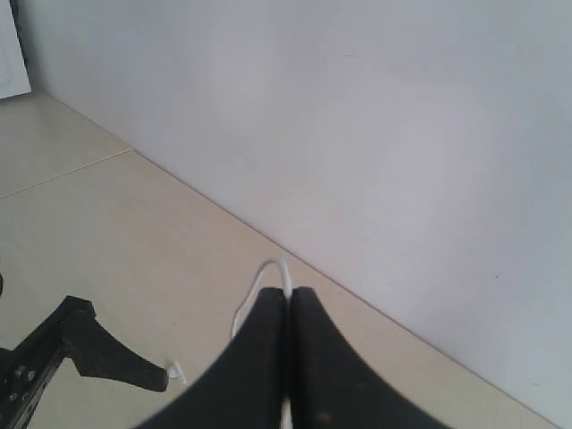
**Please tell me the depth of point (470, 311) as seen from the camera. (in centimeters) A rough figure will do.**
Point (470, 311) appears at a camera distance of 56 cm.

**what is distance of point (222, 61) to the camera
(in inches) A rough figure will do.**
The distance between the lens and point (222, 61) is 26 in.

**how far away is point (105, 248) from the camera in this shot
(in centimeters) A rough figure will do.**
From where the picture was taken, point (105, 248) is about 74 cm away.

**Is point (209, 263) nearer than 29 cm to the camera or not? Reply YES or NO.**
NO.

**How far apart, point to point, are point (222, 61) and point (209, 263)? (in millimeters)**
The vector from point (222, 61) to point (209, 263) has a length of 323 mm.

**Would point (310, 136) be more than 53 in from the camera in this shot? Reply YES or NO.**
NO.

